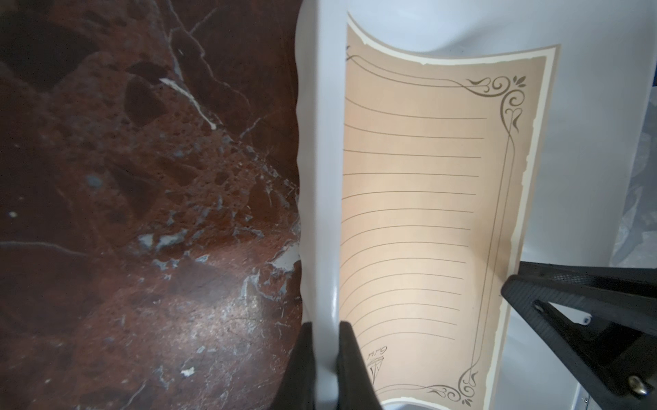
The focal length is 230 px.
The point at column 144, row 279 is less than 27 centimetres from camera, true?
Yes
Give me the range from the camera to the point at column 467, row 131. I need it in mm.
156 millimetres
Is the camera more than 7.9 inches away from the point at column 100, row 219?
No
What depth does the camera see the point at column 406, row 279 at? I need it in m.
0.170 metres
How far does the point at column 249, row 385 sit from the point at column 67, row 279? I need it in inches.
4.2 inches
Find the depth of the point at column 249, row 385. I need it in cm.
14.3 centimetres
